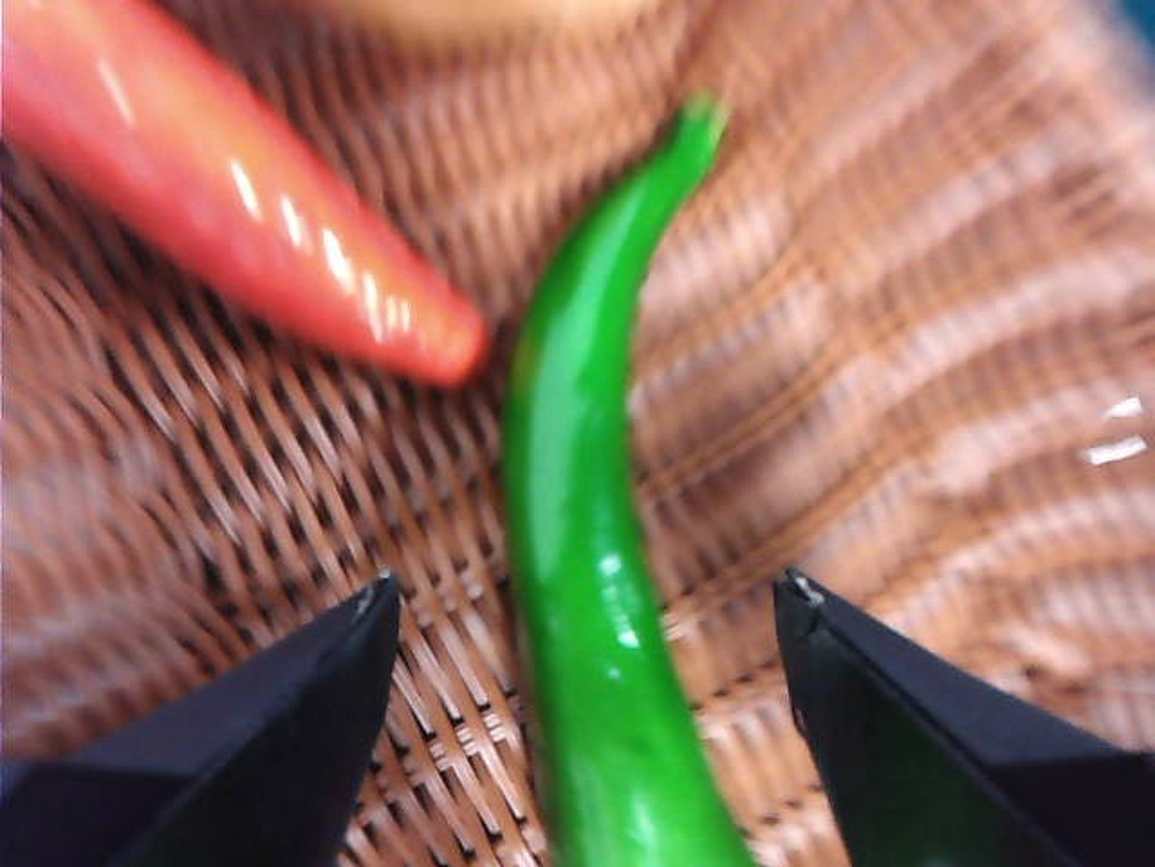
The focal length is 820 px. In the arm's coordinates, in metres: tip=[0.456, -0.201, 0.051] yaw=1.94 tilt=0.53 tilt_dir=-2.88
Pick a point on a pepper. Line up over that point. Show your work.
Pepper: at (587, 544)
Going straight down, the gripper lands at: (588, 598)
Gap right in the image ≈ 0.000 m
Gap up in the image ≈ 0.010 m
Image right, in the arm's axes = (cos(yaw), sin(yaw)) = (cos(1.94), sin(1.94)) = (-0.361, 0.933)
Image up, in the arm's axes = (-sin(yaw), cos(yaw)) = (-0.933, -0.361)
Move = gap right · image right + gap up · image up = 0.000 · (-0.361, 0.933) + 0.010 · (-0.933, -0.361) = (-0.009, -0.004) m
Goal = tip + move = (0.456, -0.201) + (-0.009, -0.004) = (0.447, -0.205) m
Distance to move = √((-0.009)² + (-0.004)²) = 0.010 m
Lined up before the move (within 0.02 m)? 0.010 < 0.02, so yes
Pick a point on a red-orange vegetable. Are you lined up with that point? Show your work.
Red-orange vegetable: at (237, 201)
Going straight down, the gripper lands at: (588, 598)
Gap right in the image ≈ -0.056 m
Gap up in the image ≈ 0.063 m
Image right, in the arm's axes = (cos(yaw), sin(yaw)) = (cos(1.94), sin(1.94)) = (-0.361, 0.933)
Image up, in the arm's axes = (-sin(yaw), cos(yaw)) = (-0.933, -0.361)
Move = gap right · image right + gap up · image up = -0.056 · (-0.361, 0.933) + 0.063 · (-0.933, -0.361) = (-0.039, -0.075) m
Goal = tip + move = (0.456, -0.201) + (-0.039, -0.075) = (0.417, -0.276) m
Distance to move = √((-0.039)² + (-0.075)²) = 0.085 m
Lined up (within 0.02 m)? 0.085 ≥ 0.02, so no
